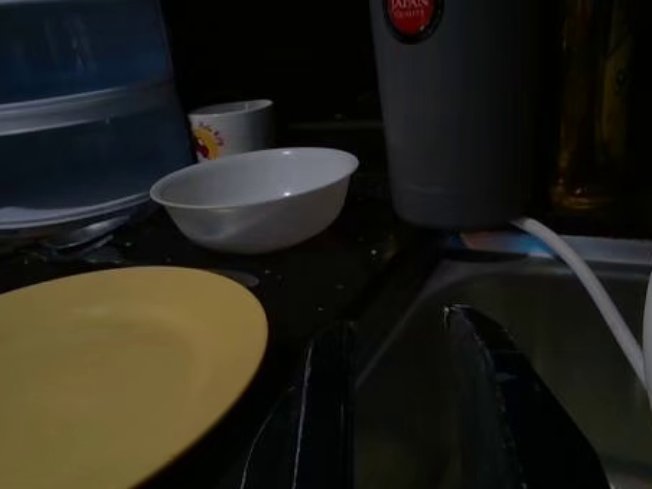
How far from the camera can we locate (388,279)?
37.9 cm

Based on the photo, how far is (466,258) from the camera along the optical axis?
1.436 feet

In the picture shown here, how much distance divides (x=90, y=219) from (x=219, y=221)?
197 millimetres

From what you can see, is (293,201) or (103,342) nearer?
(103,342)

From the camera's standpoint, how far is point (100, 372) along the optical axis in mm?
291

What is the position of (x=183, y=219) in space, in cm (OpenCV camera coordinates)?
(-9.8, -1.8, 40.6)

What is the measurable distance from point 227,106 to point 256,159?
0.417ft

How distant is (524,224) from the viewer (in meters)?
0.423

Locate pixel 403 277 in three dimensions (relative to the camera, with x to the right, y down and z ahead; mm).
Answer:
(52, 22, 392)

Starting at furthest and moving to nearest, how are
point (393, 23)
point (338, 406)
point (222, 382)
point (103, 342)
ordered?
point (393, 23) > point (103, 342) > point (222, 382) > point (338, 406)

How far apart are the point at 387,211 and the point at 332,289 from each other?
0.143 metres

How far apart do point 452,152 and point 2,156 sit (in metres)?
0.409

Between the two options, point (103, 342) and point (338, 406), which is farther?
point (103, 342)

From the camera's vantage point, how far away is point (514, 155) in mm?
409

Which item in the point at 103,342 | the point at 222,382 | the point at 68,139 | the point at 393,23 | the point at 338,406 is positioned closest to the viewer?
the point at 338,406

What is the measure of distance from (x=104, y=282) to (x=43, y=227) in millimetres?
209

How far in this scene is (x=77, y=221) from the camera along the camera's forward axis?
1.727ft

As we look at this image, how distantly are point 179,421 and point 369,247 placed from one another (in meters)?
0.212

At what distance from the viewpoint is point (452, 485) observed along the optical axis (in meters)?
0.434

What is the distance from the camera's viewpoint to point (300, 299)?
351 mm

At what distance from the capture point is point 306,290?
0.363 meters

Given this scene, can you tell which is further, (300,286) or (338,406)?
(300,286)

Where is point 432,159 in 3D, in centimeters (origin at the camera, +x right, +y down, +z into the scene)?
(7.6, -6.2, 41.4)
